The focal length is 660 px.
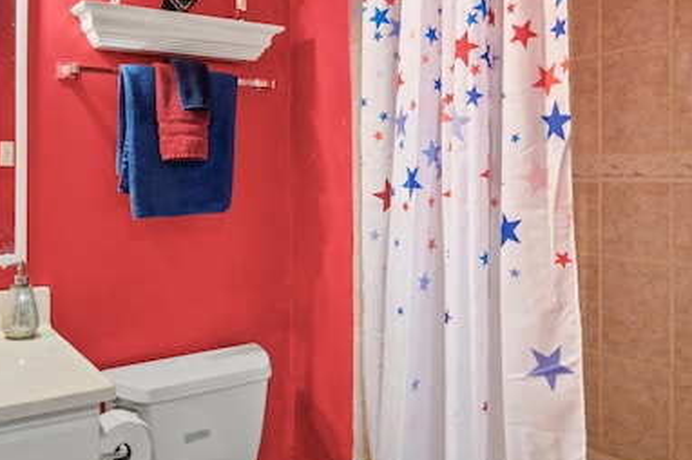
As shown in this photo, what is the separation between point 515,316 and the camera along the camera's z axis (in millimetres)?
1340

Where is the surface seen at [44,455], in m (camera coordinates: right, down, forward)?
(-0.56, 0.42, 1.15)

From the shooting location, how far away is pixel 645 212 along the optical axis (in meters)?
2.14

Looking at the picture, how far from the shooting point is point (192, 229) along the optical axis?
197 centimetres

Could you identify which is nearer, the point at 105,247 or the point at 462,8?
the point at 462,8

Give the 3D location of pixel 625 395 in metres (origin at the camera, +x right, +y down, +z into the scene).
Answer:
(0.87, 0.52, 2.19)

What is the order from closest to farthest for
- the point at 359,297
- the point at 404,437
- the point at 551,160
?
the point at 551,160
the point at 404,437
the point at 359,297

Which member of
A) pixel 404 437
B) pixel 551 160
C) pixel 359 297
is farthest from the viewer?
pixel 359 297

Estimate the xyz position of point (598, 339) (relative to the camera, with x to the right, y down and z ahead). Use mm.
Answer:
(810, 359, 2258)

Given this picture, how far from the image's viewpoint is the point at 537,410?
52.1 inches

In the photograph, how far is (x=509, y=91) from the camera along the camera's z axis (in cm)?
136

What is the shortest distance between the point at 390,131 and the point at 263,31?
52cm

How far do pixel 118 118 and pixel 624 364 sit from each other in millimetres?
1725

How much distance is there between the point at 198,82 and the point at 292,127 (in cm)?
44

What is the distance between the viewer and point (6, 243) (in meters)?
1.63

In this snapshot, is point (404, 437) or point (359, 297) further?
point (359, 297)

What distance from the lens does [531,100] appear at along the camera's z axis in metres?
1.34

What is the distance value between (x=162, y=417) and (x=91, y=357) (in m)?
0.31

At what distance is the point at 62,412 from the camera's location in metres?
1.18

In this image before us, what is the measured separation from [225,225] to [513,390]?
1041 millimetres

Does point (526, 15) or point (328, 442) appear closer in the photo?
point (526, 15)

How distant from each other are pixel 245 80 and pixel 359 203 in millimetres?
542

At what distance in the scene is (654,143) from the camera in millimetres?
2108
